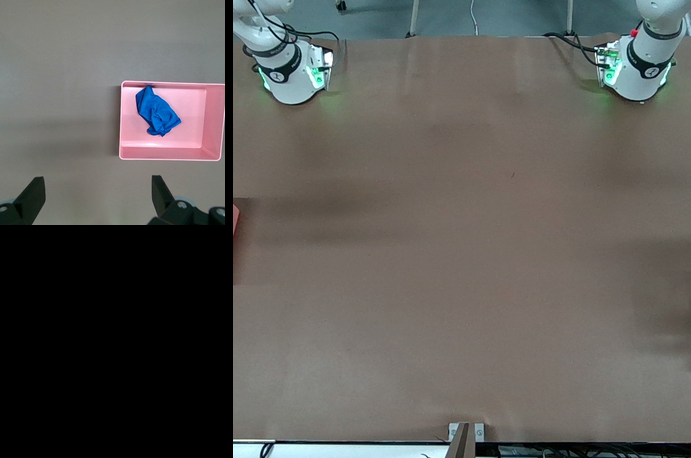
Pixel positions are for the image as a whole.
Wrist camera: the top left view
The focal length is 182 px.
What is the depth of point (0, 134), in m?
0.65
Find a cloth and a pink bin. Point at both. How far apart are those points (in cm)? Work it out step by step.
Cloth: at (157, 112), depth: about 59.6 cm
Pink bin: at (217, 122), depth: about 58.6 cm
Offset across the image: about 19.6 cm
Depth offset = 59.6 - 58.6 = 1.0 cm
Total distance = sqrt(offset across the image^2 + depth offset^2) = sqrt(19.6^2 + 1.0^2) = 19.6 cm
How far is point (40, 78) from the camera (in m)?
0.63
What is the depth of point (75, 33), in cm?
61.2
